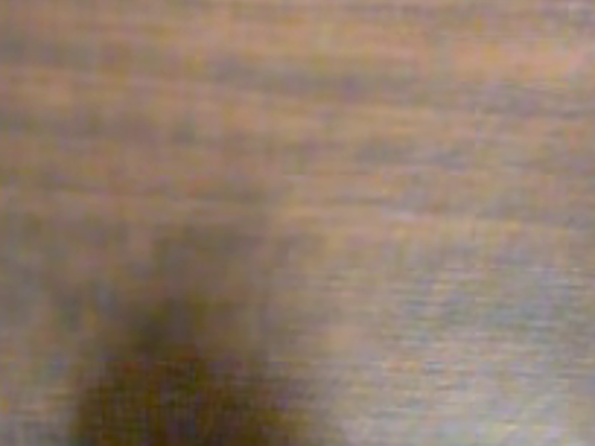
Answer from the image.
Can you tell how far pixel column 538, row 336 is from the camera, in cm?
About 11.8 centimetres from the camera.

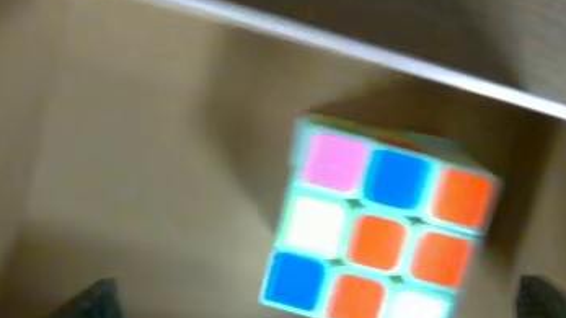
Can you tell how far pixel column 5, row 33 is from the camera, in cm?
About 16.6 centimetres from the camera.

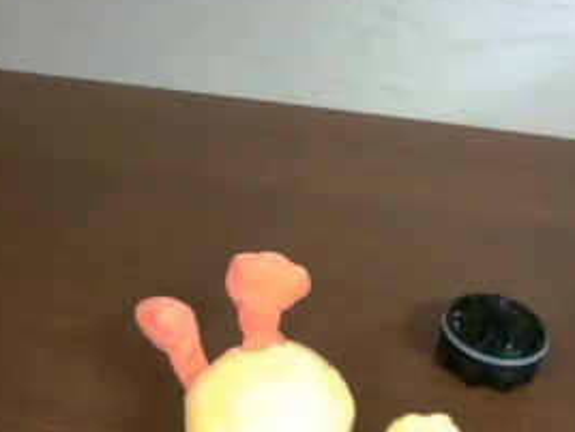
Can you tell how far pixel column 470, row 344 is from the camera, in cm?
About 34.5 centimetres from the camera.

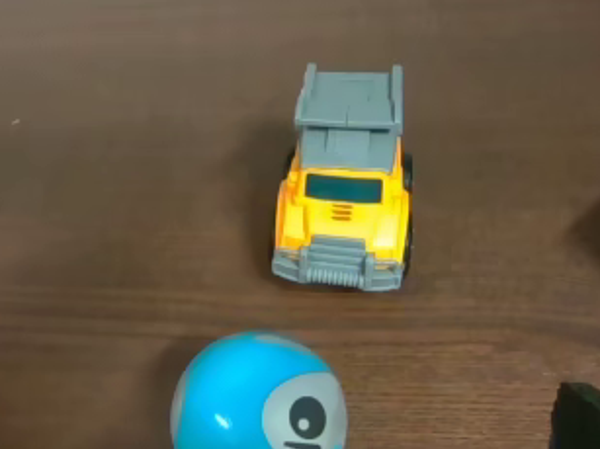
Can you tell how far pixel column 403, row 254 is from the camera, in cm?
About 27.9 centimetres from the camera.

